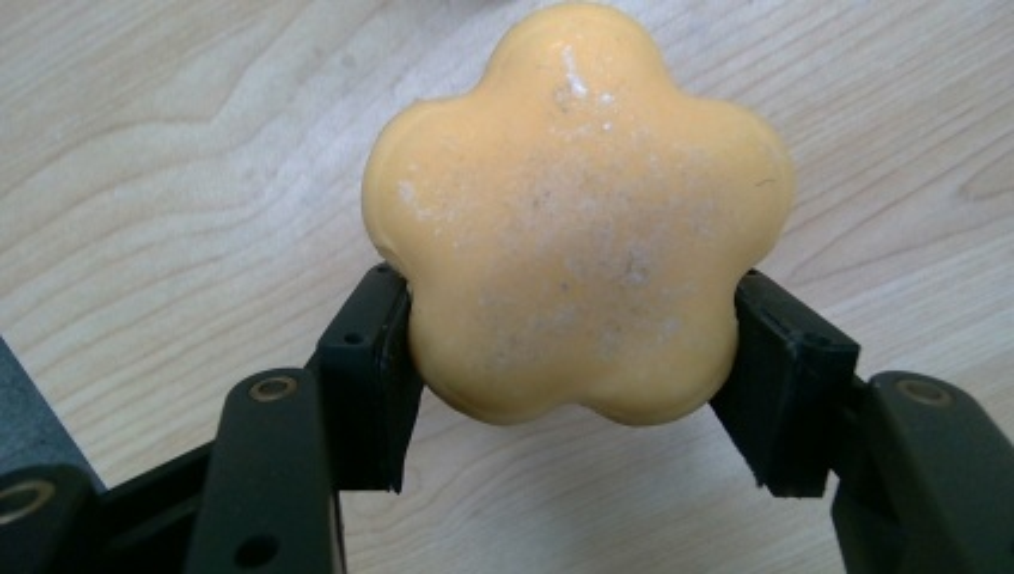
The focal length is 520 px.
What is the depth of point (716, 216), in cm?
7.5
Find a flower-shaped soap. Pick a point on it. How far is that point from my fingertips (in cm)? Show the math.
Where the fingertips would meet: at (553, 296), depth ≈ 11.2 cm
Flower-shaped soap: at (579, 192), depth ≈ 7.3 cm
Ahead = object depth - fingertip depth = 7.3 - 11.2 = -3.9 cm
Right of the fingertips ≈ 0.0 cm
Down from the fingertips ≈ -1.5 cm
Total distance = sqrt(ahead^2 + right^2 + down^2) = sqrt((-3.9)^2 + 0.0^2 + (-1.5)^2) = 4.2 cm
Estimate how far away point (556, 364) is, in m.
0.078
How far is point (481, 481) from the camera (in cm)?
15.7
